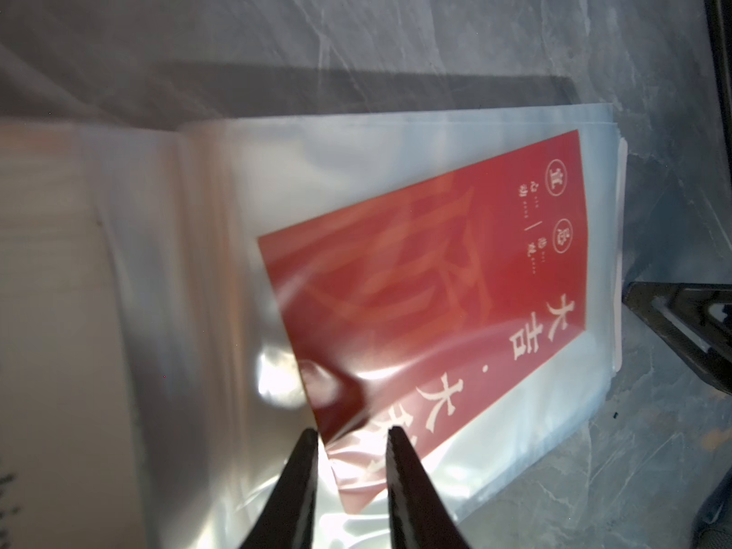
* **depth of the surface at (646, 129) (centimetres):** 21.5
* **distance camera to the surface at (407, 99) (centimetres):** 11.5
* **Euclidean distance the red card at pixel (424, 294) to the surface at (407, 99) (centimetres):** 6.9
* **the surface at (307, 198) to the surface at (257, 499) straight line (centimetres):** 9.0
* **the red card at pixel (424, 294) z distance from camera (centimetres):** 10.9
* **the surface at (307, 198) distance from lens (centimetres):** 8.8
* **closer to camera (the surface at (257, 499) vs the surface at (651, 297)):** surface at (257, 499)
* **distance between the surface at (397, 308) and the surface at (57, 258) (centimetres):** 8.6
